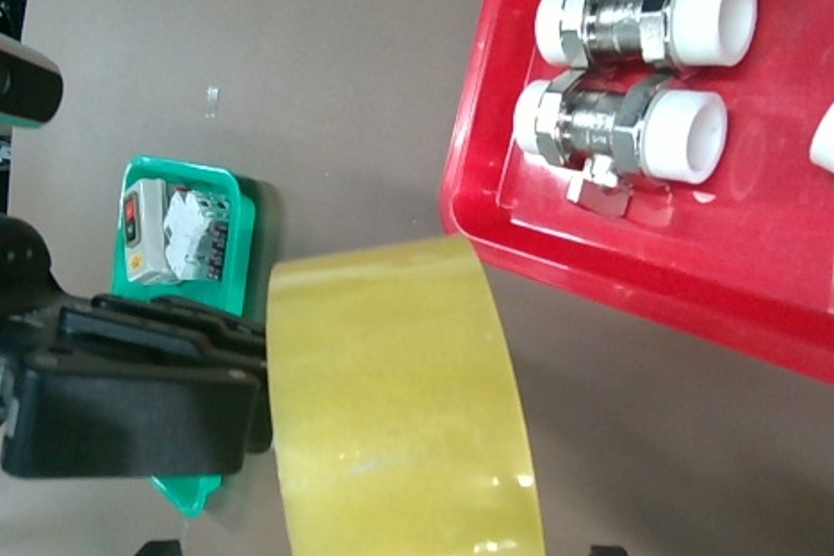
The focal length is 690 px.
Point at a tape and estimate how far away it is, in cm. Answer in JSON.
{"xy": [405, 483], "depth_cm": 14.9}
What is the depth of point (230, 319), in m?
0.281
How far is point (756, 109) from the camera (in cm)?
32.3
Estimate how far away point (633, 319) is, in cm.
37.1
